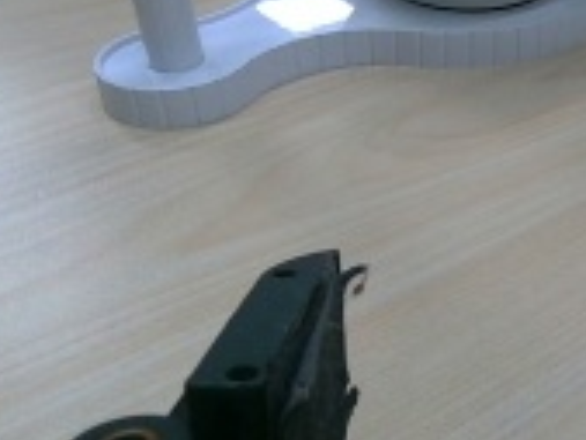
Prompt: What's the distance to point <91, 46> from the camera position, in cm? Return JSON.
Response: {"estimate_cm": 34.3}

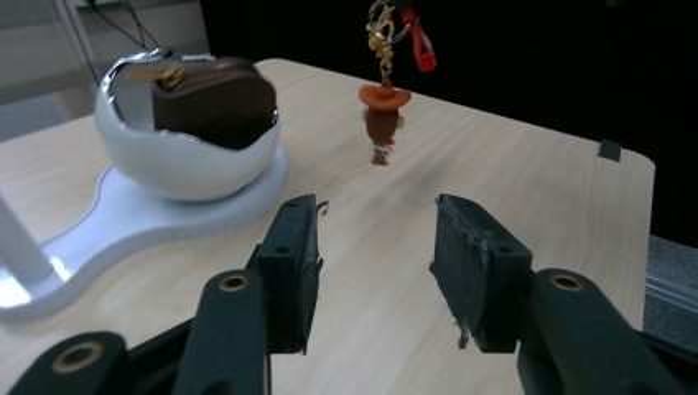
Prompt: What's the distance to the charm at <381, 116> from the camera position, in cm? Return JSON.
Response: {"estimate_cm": 28.3}

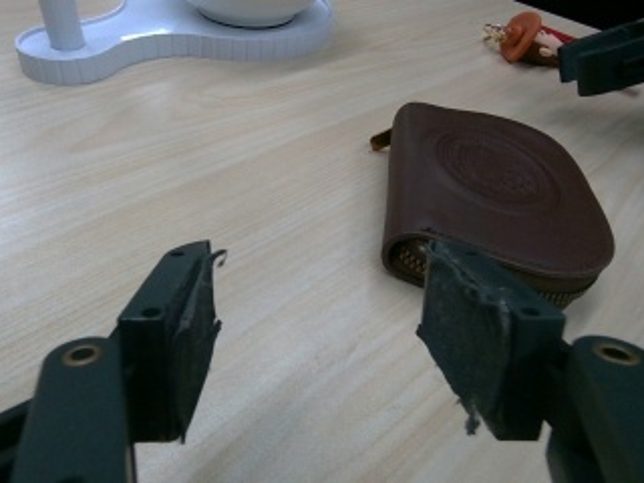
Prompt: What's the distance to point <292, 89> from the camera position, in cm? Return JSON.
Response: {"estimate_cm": 28.0}

